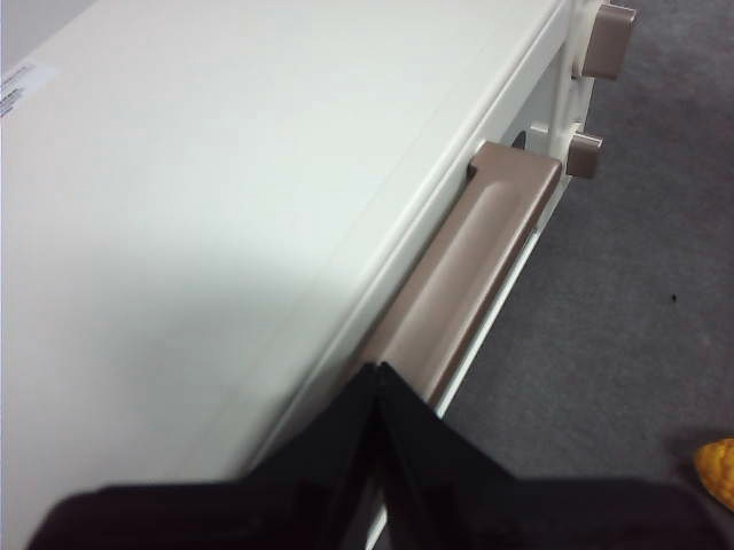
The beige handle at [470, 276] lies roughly 1.6 in from the fingertips.
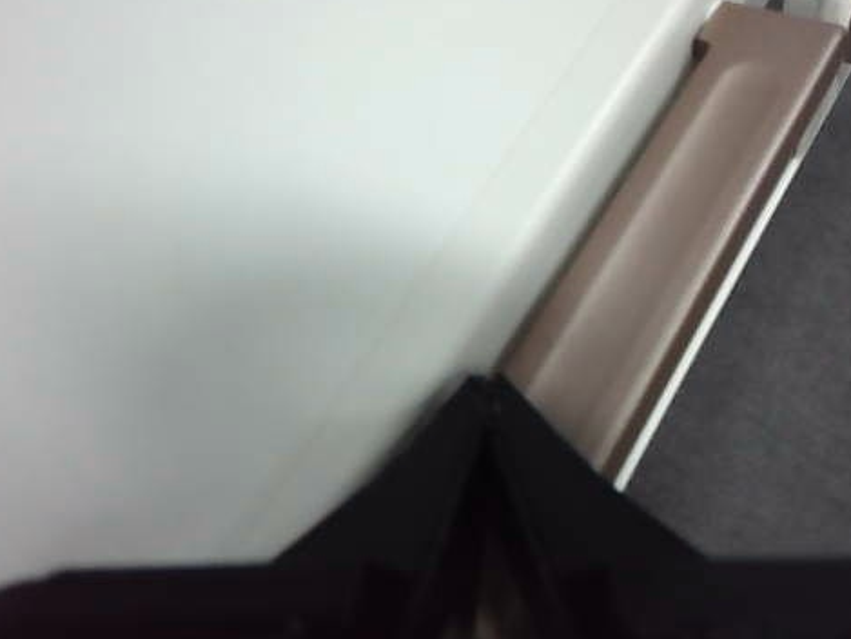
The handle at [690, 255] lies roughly 1.8 in from the fingertips.
